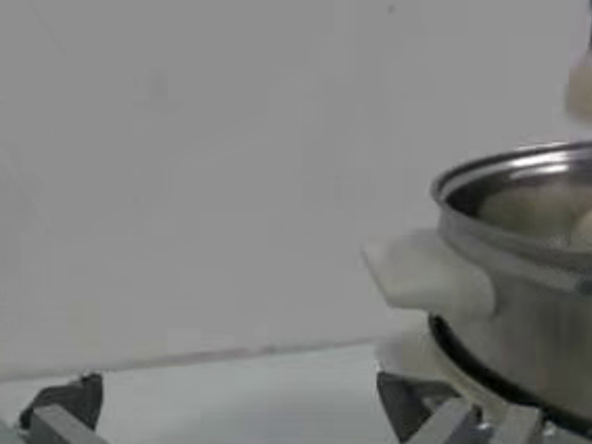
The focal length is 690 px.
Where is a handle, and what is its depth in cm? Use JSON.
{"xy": [425, 277], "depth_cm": 30.6}
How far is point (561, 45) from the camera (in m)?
0.641
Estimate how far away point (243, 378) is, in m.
0.652
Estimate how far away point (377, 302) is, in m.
0.695
